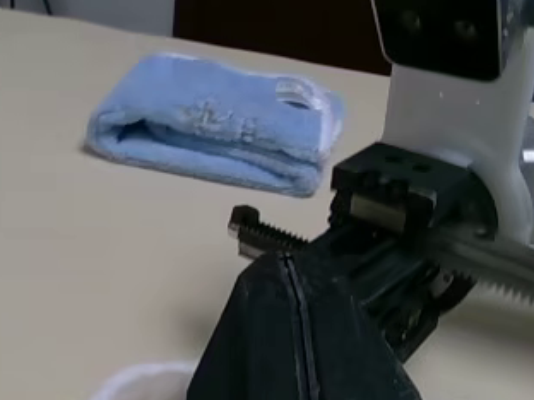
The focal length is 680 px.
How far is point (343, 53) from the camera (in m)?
2.001
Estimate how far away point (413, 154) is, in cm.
26.0
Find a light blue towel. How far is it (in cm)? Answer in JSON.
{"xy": [183, 115], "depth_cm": 45.7}
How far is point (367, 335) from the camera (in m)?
0.102
